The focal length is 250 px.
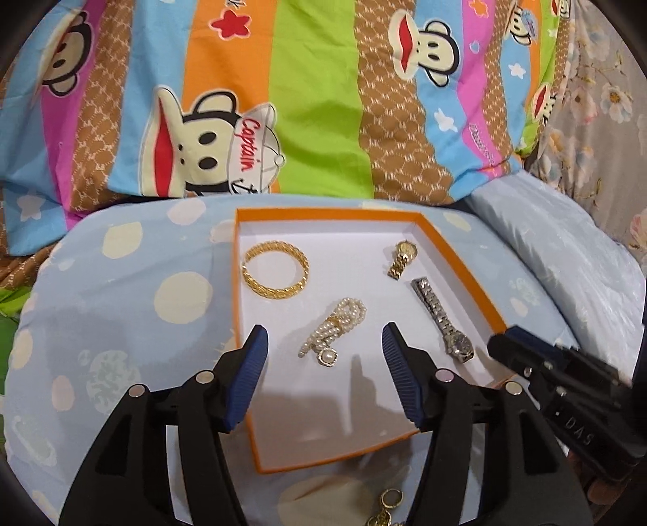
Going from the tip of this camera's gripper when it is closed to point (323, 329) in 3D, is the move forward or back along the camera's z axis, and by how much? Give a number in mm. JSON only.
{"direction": "forward", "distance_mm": 36}

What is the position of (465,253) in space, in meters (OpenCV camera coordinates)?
(0.185, -0.012, 0.287)

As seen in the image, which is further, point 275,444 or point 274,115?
point 274,115

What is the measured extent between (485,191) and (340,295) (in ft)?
1.236

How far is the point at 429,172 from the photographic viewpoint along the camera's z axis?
0.365 metres

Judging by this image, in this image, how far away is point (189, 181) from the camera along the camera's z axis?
0.957 feet

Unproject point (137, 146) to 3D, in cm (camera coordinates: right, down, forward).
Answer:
(-26.9, -16.9, 25.6)

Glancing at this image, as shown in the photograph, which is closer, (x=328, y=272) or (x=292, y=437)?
(x=292, y=437)

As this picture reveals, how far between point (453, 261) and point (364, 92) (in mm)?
312

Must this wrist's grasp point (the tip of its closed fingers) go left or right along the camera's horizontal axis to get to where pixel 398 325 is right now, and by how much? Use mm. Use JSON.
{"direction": "right", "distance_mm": 62}

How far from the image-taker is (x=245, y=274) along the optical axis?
0.195 m

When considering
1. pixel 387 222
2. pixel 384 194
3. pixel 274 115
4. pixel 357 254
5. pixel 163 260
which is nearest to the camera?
pixel 163 260

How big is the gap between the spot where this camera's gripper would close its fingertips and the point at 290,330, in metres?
0.050

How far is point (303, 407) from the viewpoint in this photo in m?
0.135

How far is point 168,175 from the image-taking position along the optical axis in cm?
28.4

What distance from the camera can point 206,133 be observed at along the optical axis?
27.7cm

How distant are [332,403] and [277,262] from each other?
0.127 m

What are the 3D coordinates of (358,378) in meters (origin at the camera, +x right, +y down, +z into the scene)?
(0.024, 0.078, 0.155)

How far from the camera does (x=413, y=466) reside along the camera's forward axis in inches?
4.34

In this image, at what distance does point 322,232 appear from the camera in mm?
254

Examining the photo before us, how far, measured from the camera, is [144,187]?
276mm

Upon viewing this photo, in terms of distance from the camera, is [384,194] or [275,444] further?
[384,194]

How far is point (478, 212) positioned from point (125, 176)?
586mm

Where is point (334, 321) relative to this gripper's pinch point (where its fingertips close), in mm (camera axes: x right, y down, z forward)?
(8, 7, 42)

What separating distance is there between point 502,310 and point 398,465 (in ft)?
0.676

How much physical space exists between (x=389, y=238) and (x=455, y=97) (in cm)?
44.4

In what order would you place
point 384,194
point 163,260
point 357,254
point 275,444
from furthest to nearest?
point 384,194 > point 357,254 > point 163,260 > point 275,444
